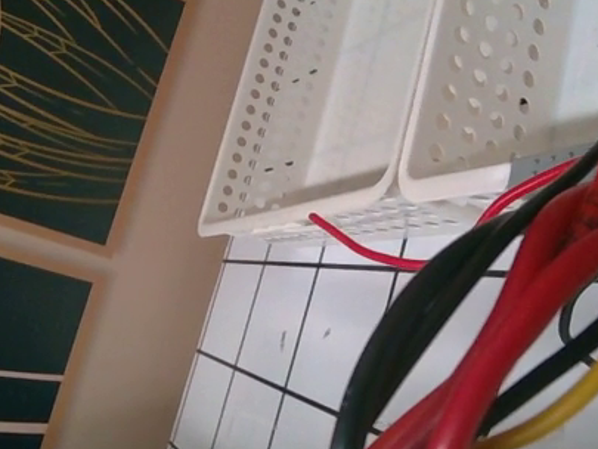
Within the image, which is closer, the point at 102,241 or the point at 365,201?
the point at 365,201

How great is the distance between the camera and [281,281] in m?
0.51

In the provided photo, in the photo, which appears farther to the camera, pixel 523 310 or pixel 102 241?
pixel 102 241

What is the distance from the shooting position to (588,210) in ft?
0.21

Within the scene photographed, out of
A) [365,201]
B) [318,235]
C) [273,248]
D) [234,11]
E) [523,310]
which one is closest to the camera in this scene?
[523,310]

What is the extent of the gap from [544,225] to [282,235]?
15.23 inches

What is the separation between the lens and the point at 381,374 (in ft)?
0.19

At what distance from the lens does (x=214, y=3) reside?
29.24 inches

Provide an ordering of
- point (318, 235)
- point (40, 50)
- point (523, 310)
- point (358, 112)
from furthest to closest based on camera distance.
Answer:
point (40, 50)
point (358, 112)
point (318, 235)
point (523, 310)

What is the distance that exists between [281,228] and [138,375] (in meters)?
0.38

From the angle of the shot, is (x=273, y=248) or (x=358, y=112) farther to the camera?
(x=273, y=248)

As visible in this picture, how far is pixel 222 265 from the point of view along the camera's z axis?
25.17 inches

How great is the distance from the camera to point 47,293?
24.86 inches

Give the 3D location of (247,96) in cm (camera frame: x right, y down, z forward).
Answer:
(-4.3, -10.7, 50.6)

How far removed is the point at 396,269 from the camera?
0.37 metres

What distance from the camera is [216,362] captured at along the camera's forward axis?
57.0 centimetres

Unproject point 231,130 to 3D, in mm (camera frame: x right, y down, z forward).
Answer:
(-56, -77, 496)

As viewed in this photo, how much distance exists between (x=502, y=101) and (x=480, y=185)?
0.09 m

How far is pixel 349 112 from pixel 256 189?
10.1 centimetres

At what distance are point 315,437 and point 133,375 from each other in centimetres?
34.5

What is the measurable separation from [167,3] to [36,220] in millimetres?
297

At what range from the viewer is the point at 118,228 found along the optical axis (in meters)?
0.67

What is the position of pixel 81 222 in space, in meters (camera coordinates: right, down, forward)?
(-0.238, -0.001, 0.653)
